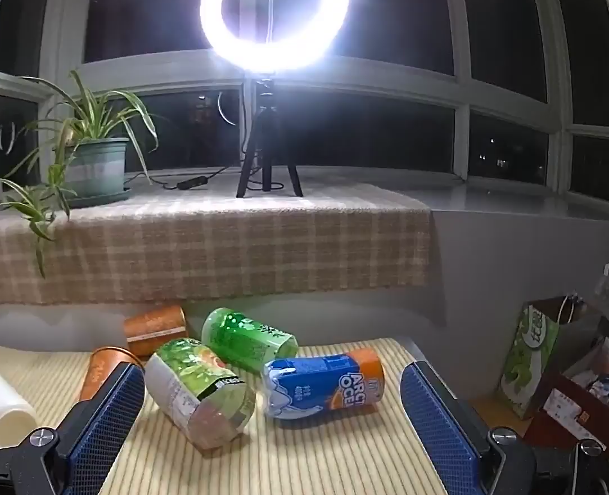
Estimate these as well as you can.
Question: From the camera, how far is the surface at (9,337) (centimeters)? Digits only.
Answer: 42.5

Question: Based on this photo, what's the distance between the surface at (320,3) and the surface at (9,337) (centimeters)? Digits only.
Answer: 77.8

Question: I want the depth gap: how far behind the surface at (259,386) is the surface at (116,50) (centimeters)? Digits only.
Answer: 58.6

